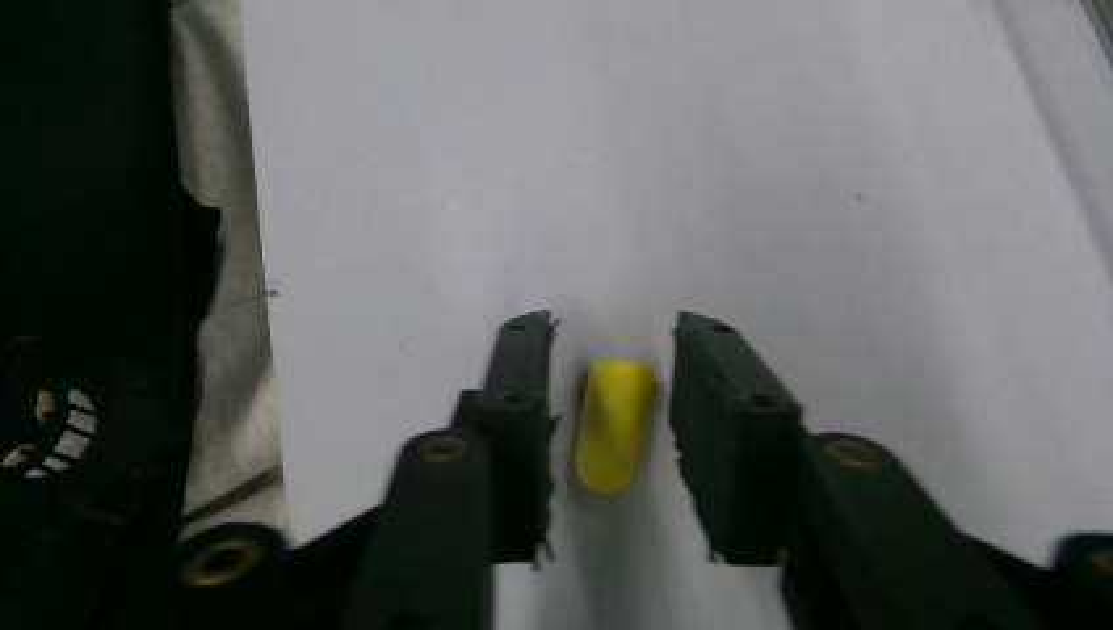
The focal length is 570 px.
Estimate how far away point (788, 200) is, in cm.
12.5
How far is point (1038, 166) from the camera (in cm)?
12.4
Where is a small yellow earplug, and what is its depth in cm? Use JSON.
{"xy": [620, 379], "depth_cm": 10.5}
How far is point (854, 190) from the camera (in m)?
0.124
